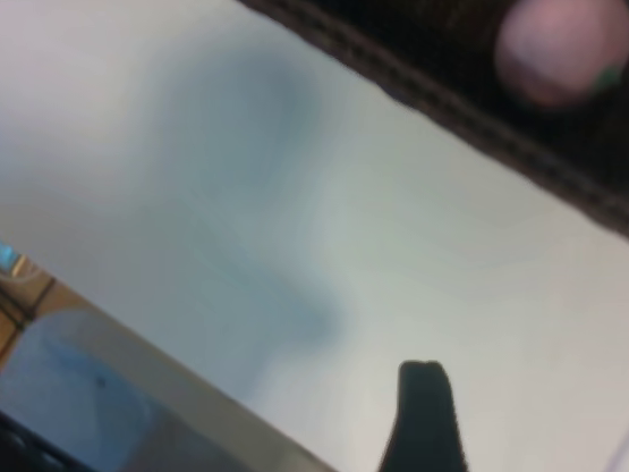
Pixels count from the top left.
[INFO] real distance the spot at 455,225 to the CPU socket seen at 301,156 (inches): no CPU socket in view
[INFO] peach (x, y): 561,38
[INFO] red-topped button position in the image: no red-topped button in this image
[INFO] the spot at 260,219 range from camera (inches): 15.5
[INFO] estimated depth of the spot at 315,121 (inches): 15.3
